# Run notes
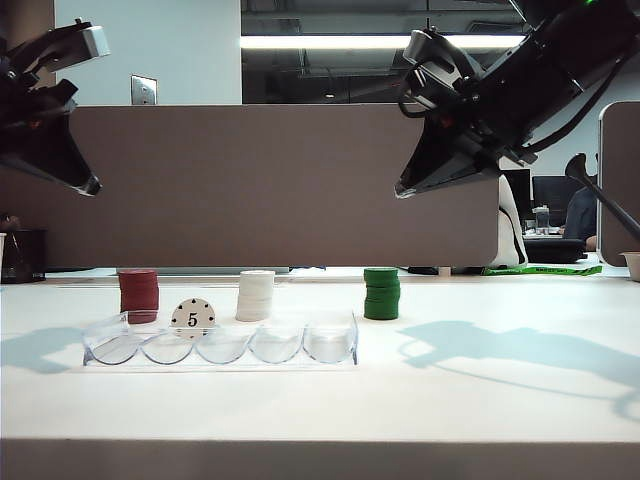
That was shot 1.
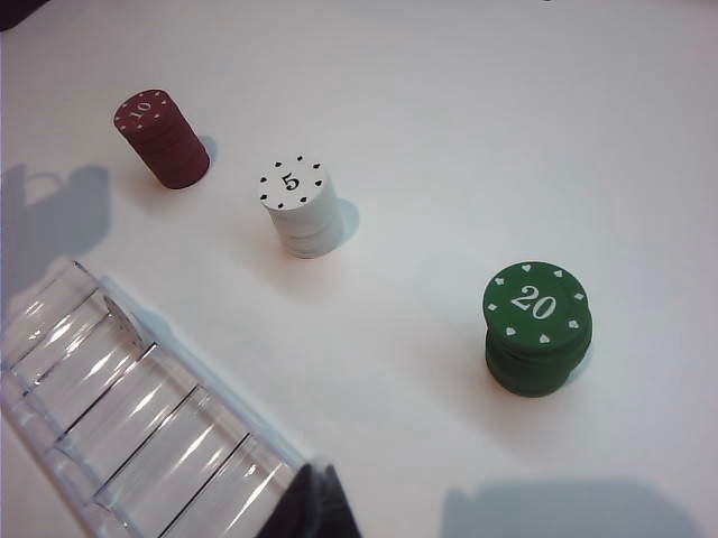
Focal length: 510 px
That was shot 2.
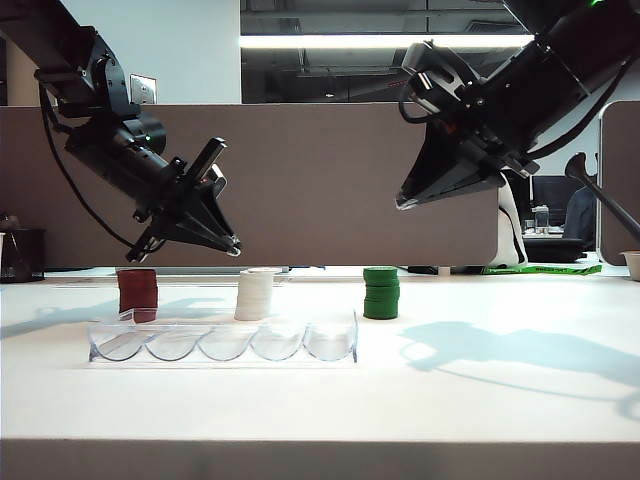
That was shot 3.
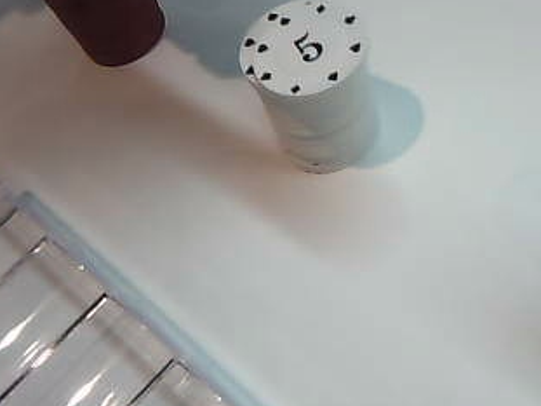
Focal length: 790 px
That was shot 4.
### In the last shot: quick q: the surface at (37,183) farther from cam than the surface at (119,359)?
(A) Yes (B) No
A

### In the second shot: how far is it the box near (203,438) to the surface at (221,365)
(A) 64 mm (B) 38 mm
B

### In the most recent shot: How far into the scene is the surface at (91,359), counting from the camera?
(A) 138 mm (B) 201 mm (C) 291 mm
C

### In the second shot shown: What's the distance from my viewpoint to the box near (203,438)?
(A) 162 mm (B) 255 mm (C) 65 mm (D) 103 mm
B

